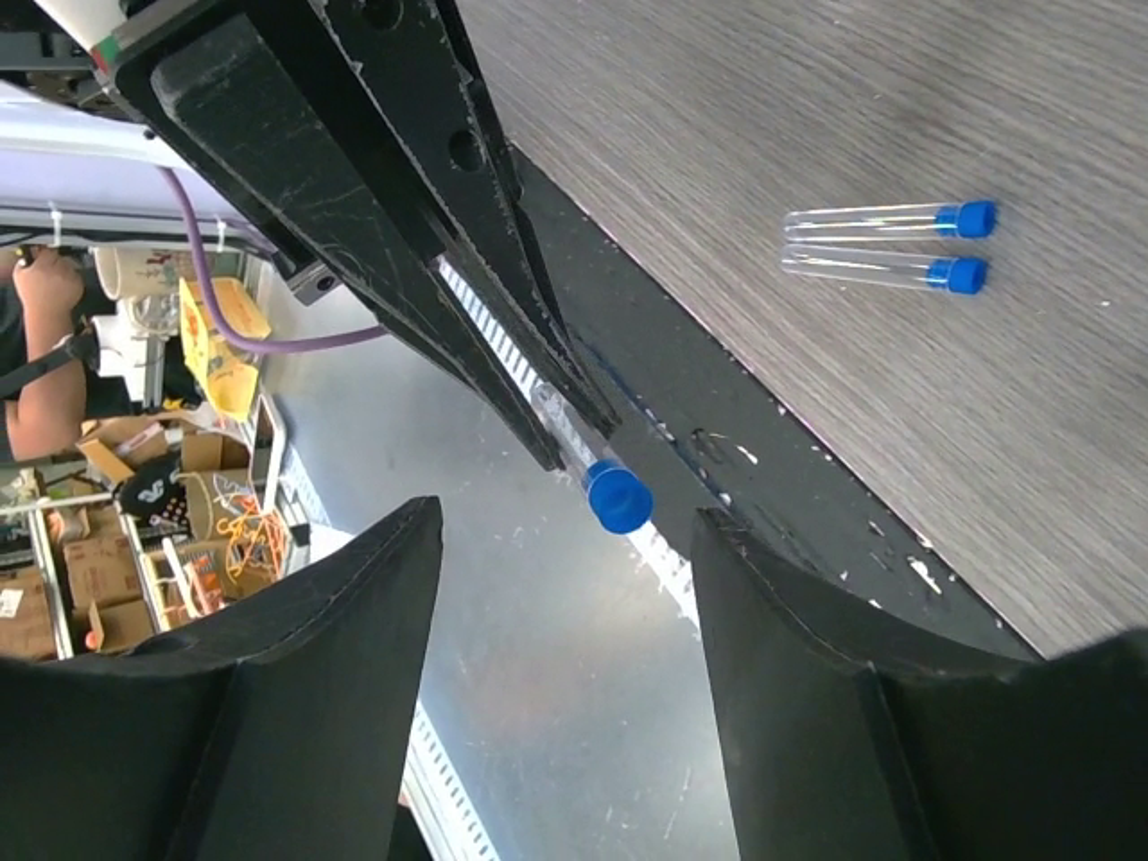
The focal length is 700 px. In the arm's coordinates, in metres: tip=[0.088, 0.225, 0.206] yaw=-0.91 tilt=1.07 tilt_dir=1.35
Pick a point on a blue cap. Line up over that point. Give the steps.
Blue cap: pixel (619, 497)
Going straight down, the gripper lands at: (601, 506)
Offset right in the image ≈ 0.004 m
Offset up in the image ≈ 0.002 m
Image right, in the arm's axes = (cos(yaw), sin(yaw)) = (cos(-0.91), sin(-0.91)) = (0.614, -0.790)
Image up, in the arm's axes = (-sin(yaw), cos(yaw)) = (0.790, 0.614)
Move = offset right * image right + offset up * image up = 0.004 * (0.614, -0.790) + 0.002 * (0.790, 0.614) = (0.004, -0.002) m
Goal = tip + move = (0.088, 0.225) + (0.004, -0.002) = (0.092, 0.223) m
Distance to move = sqrt(0.004^2 + (-0.002)^2) = 0.004 m
Lined up to begin with (within 0.02 m)? 0.004 < 0.02, so yes
